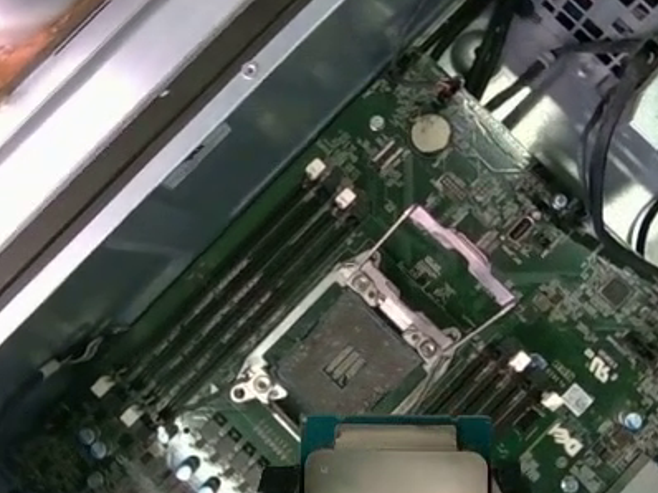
Point <37, 267> farther than point <400, 425> by? -> Roughly 3.1 cm.
Camera-to-point <475, 154> range? -> Roughly 33.2 cm.
Need depth of point <232, 219> from the camera. -> Roughly 33.4 cm.
Point <207, 119> and point <126, 492>: which one is nearer to the camera? -> Point <207, 119>.
What depth does the camera see point <171, 62> at? -> Roughly 36.6 cm.
